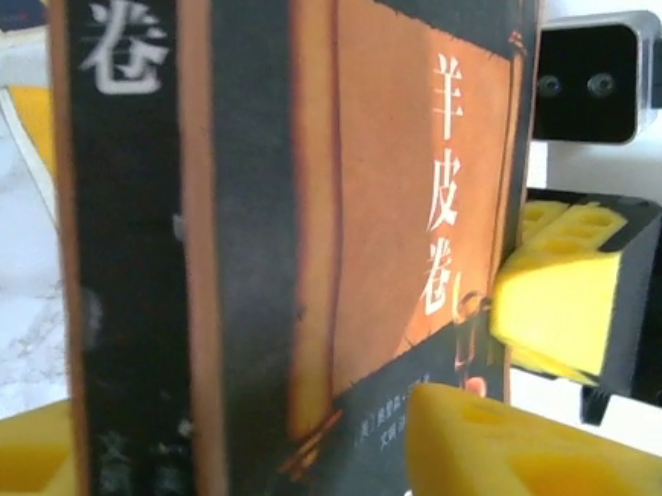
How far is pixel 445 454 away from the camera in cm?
7.1

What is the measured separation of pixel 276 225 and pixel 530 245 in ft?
0.426

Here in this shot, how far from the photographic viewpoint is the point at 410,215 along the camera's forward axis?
10.3cm

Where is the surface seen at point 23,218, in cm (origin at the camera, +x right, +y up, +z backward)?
(-20.5, 2.0, -38.0)

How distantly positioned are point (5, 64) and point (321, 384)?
17.41 inches

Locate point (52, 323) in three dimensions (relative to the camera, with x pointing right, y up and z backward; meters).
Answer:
(-0.179, -0.049, -0.371)

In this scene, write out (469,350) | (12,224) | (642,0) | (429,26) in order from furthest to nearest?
(642,0) > (12,224) > (469,350) > (429,26)

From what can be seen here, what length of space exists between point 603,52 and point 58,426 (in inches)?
7.99

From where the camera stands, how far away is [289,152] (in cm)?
6.7

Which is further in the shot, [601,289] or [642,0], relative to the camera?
[642,0]

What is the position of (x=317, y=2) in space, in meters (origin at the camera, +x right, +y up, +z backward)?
(-0.002, 0.029, -0.069)

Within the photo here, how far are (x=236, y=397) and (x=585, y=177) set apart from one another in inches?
8.25

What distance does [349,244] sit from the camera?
83mm

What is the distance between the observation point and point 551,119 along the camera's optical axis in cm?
22.5

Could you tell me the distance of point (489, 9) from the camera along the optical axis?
0.424 feet

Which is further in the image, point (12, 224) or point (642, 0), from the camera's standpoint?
point (642, 0)

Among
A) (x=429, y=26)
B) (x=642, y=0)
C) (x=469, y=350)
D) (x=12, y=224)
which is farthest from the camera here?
(x=642, y=0)

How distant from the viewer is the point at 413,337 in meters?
0.110

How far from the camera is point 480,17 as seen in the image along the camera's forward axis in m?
0.125

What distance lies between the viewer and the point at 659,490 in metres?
0.065

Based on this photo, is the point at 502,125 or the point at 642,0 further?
the point at 642,0

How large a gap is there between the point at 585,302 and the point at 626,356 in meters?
0.035

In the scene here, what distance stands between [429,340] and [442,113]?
4.4 cm
